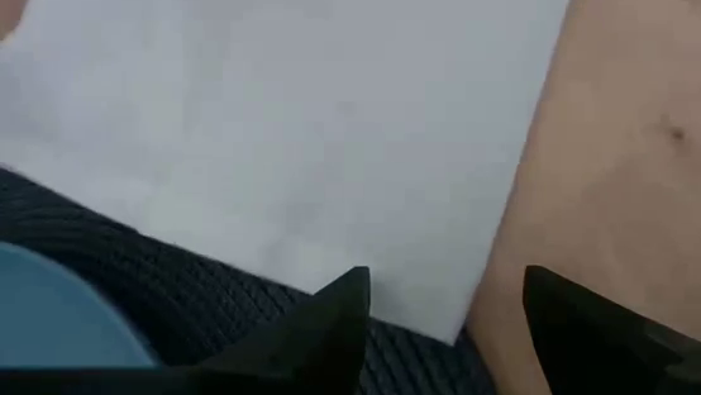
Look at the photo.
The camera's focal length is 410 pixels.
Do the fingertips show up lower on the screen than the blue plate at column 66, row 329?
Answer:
No.
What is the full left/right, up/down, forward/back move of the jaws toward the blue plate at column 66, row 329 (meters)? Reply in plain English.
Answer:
Looks like 0.122 m to the left, 0.028 m down and 0.015 m forward.
